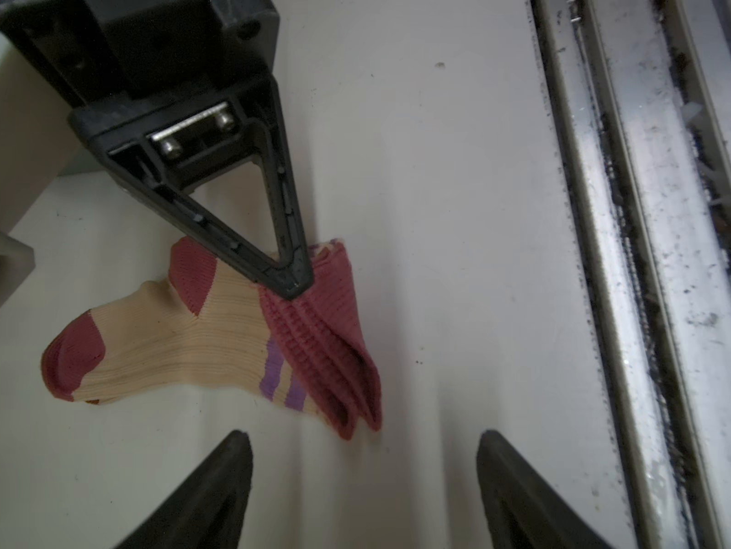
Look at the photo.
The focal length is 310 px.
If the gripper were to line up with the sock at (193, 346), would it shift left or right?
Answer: Left.
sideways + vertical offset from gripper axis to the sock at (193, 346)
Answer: Left 12.2 centimeters / down 5.4 centimeters.
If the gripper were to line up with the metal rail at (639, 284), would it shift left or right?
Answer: Right.
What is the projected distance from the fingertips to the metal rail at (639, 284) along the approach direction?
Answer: 5.0 centimeters.
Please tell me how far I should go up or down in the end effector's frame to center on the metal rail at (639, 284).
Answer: Up 2.6 centimeters.
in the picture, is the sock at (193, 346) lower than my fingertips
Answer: No.
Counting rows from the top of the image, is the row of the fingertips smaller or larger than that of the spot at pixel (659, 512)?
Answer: Smaller.
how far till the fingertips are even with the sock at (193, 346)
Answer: 11.5 centimeters.
